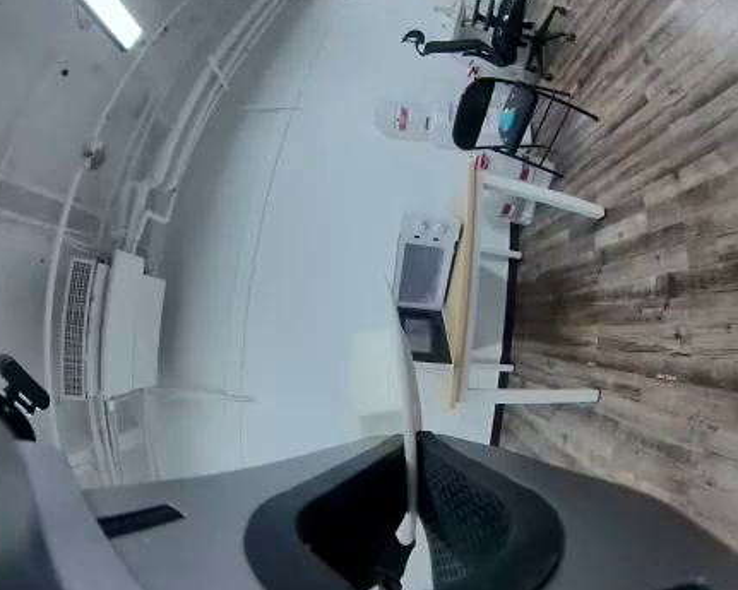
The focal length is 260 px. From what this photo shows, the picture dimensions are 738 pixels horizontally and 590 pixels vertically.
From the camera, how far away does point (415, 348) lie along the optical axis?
0.950m

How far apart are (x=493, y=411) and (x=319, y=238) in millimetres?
1953

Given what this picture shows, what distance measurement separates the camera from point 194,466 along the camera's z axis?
6.548 ft

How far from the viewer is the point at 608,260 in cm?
90.3

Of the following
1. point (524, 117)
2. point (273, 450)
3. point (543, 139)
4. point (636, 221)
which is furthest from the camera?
point (273, 450)

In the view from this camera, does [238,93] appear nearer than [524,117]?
No

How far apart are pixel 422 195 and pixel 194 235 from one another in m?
2.031

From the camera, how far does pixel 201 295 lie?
2119 mm

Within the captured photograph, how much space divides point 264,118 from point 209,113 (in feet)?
1.691

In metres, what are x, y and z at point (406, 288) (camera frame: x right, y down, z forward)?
(0.172, -0.032, 1.184)

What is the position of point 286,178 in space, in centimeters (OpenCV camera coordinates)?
(-72.0, -98.9, 212.5)

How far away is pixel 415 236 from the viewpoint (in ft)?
3.407

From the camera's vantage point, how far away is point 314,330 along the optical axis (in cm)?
199.9

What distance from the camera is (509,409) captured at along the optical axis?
1.660 meters

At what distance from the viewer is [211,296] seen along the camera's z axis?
2108mm

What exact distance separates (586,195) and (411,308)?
1162 mm

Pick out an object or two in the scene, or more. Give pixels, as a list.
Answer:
- plate [410, 380]

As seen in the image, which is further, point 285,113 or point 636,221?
point 285,113
